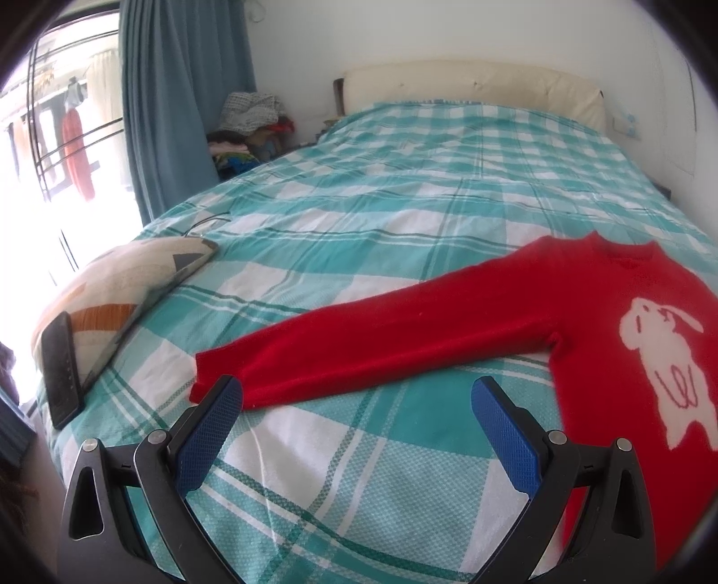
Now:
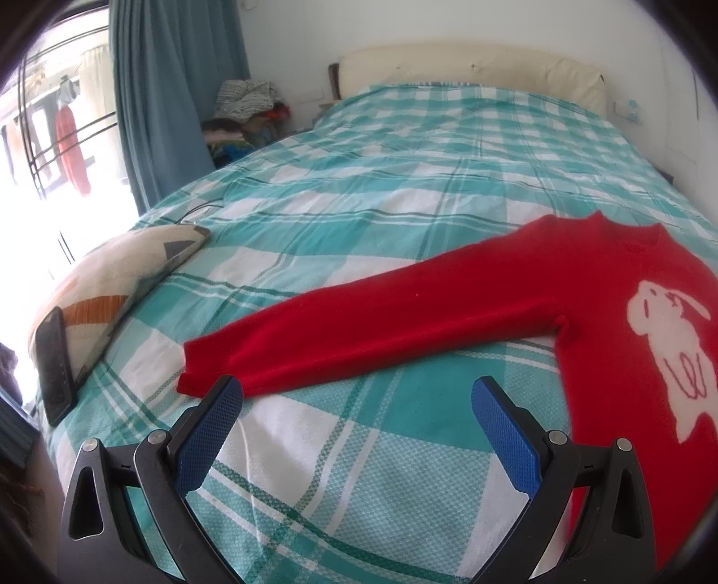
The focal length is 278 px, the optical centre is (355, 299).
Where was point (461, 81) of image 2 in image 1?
[463, 100]
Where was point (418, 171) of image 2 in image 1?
[421, 192]
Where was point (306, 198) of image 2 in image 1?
[313, 216]
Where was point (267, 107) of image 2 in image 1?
[272, 121]
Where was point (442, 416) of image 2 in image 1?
[444, 426]
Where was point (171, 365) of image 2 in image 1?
[182, 375]
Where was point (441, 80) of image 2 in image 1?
[443, 98]
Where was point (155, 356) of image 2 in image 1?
[166, 365]
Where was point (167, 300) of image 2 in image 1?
[176, 312]
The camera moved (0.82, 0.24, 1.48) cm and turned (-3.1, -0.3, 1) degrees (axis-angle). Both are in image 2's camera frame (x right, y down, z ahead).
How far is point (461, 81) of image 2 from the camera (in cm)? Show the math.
In image 1: (463, 100)
Lens distortion: too large to triangulate
Estimated depth ~ 101.1 cm
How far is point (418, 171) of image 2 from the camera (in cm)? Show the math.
In image 1: (421, 192)
Lens distortion: too large to triangulate
Estimated depth ~ 46.8 cm
